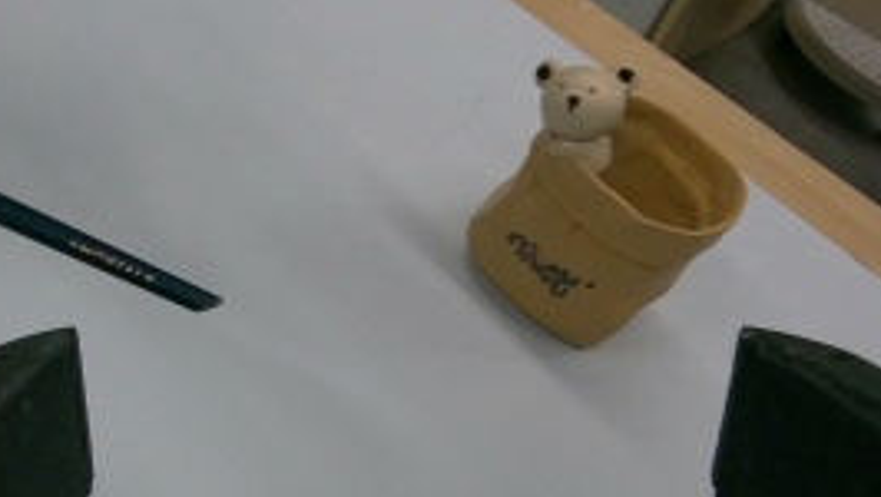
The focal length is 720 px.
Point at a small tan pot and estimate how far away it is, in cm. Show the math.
Pixel: (584, 240)
Endpoints: (514, 302), (687, 128)
Apparent size = √((687 − 514)² + (302 − 128)²) = 245 px
Real size ≈ 9.6 cm
Depth = focal length × real size / apparent size = 720 × 9.6 / 245 = 28.2 cm
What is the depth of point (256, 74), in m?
0.370
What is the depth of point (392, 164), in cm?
35.0
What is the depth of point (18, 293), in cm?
27.0
